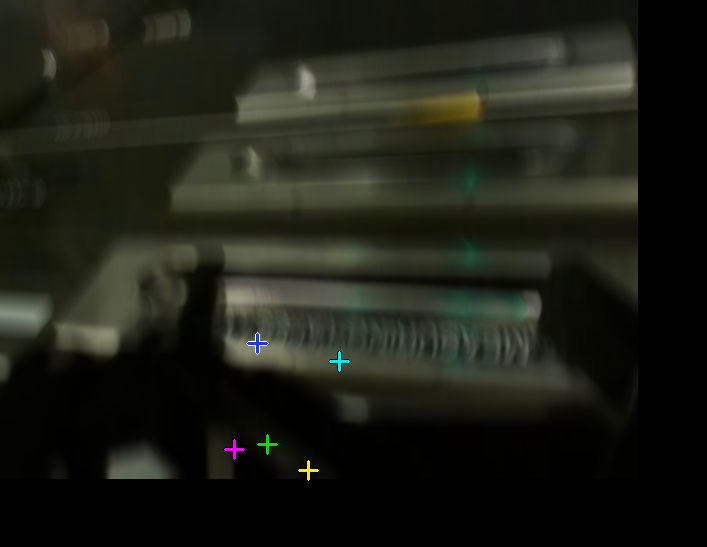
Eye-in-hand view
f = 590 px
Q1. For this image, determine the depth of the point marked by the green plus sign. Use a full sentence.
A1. The depth of the point marked by the green plus sign is 8.4cm.

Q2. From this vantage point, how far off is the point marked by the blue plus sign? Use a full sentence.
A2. Relative to the camera, the point marked by the blue plus sign sits at a depth of 20.8cm.

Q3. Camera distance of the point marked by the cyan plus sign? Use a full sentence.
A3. From the viewpoint of this photo, the point marked by the cyan plus sign is 19.6cm away.

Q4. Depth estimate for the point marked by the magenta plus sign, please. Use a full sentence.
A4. The point marked by the magenta plus sign has a depth from the camera of 9.8cm.

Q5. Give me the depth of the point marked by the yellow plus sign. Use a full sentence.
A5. The point marked by the yellow plus sign appears at a camera distance of 7.7cm.

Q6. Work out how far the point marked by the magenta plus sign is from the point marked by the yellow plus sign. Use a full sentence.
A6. The Euclidean distance from the point marked by the magenta plus sign to the point marked by the yellow plus sign measures 2.5cm.

